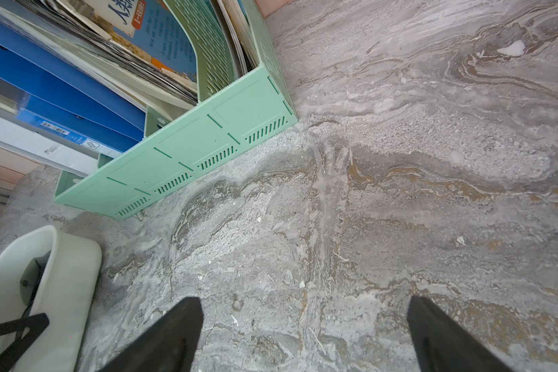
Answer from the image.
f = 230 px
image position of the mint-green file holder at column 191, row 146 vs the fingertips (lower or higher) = higher
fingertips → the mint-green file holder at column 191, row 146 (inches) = 10.2
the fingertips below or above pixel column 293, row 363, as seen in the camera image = above
